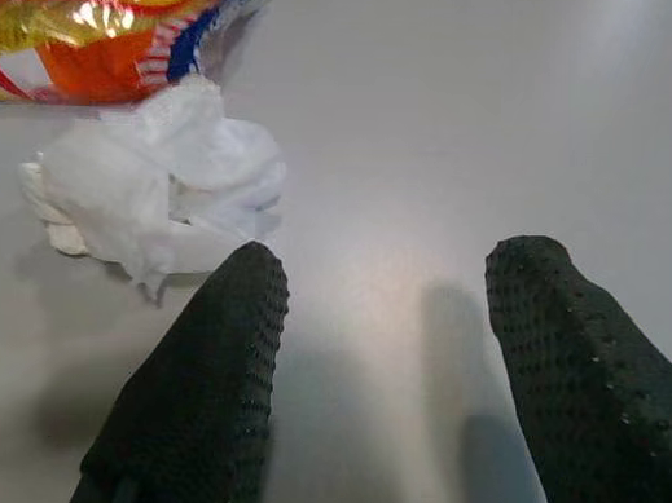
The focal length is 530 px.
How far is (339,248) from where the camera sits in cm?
14.5

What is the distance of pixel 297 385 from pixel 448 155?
89 mm

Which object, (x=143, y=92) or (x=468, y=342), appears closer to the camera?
(x=468, y=342)

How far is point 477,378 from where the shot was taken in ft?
0.40

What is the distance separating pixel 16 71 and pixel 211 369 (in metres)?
0.18

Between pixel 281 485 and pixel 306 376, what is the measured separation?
0.077 ft

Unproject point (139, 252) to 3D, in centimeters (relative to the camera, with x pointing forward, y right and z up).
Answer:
(12.8, -4.7, 0.0)

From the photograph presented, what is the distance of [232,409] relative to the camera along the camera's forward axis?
66mm

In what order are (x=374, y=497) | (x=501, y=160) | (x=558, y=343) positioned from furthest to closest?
1. (x=501, y=160)
2. (x=374, y=497)
3. (x=558, y=343)

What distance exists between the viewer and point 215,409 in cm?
6.4

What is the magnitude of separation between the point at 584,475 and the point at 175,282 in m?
0.10

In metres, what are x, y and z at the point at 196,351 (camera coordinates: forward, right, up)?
(0.069, -0.018, -0.013)

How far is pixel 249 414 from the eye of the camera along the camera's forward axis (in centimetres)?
7.1

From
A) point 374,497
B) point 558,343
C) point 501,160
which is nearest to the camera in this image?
point 558,343

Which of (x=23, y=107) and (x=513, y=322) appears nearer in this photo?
(x=513, y=322)

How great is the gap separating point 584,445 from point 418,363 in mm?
59

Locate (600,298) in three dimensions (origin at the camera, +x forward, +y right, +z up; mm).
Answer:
(73, 37, -6)

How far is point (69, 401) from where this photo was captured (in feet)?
0.39

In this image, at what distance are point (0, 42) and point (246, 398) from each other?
18.8 centimetres

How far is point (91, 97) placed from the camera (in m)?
0.20

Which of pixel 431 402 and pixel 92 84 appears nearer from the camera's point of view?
pixel 431 402

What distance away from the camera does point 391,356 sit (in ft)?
0.41

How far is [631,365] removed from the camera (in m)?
0.06
